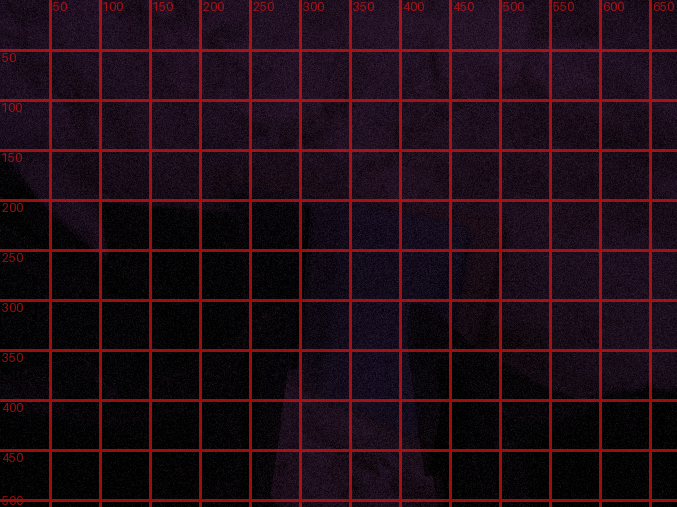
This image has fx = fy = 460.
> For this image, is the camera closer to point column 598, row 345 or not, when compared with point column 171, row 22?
yes
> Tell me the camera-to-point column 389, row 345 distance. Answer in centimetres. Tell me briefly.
20.3 centimetres.
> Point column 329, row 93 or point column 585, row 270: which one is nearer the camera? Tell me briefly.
Point column 585, row 270 is nearer the lens.
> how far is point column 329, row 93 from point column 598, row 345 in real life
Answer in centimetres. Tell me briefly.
They're about 15.8 centimetres apart.
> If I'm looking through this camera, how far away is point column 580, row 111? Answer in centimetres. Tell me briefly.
Estimated at 15.6 centimetres.
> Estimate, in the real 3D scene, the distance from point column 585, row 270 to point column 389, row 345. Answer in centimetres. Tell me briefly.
That's roughly 8.7 centimetres.
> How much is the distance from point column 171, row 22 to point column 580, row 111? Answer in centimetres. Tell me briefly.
Just about 23.9 centimetres.
